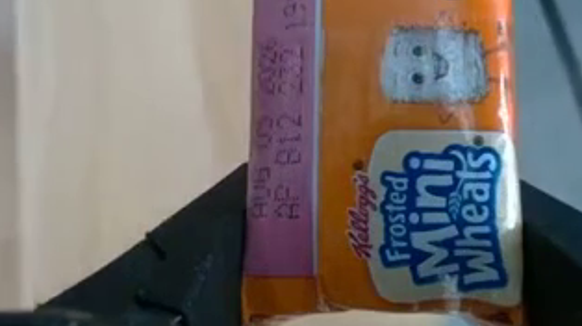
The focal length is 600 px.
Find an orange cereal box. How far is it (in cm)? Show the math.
Location: (384, 221)
Edges: (253, 97), (512, 97)
Size in pixels = 512 - 253 = 259 px
True size ≈ 3.6 cm
Depth = focal length × true size / size in pixels = 600 × 3.6 / 259 = 8.3 cm
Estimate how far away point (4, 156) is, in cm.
40.7
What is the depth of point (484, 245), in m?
0.08
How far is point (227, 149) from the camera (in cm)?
31.0
